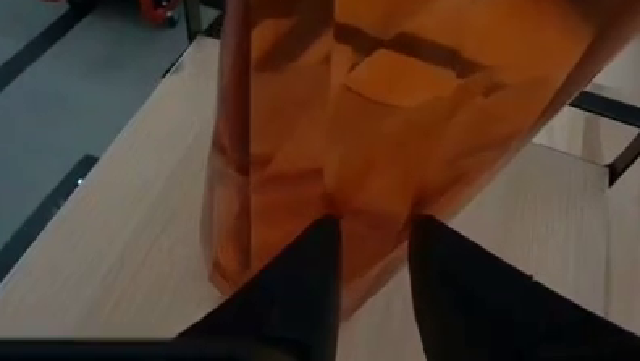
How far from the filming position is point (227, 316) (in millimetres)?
66

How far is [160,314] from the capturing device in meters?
0.17

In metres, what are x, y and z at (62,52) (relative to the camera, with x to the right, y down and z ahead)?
(-0.794, -0.395, 1.610)

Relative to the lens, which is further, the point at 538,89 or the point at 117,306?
the point at 117,306

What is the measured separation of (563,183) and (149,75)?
154.1 cm

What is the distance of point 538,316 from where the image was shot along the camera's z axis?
6.4cm

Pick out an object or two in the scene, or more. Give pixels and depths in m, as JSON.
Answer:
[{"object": "tumbler", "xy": [464, 34], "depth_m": 0.084}]

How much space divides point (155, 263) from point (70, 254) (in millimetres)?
29

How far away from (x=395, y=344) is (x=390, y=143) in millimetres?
96

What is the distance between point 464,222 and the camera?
0.659ft

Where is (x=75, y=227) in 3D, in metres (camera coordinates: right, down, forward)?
(-0.086, 0.016, 0.187)

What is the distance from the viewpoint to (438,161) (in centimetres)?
10.1

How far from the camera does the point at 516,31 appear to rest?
3.26 inches

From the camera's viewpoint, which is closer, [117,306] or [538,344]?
[538,344]

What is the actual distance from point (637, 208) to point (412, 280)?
36.6 cm

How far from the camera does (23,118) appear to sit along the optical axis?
4.806ft

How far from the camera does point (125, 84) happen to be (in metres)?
1.56

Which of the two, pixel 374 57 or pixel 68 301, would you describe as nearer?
pixel 374 57
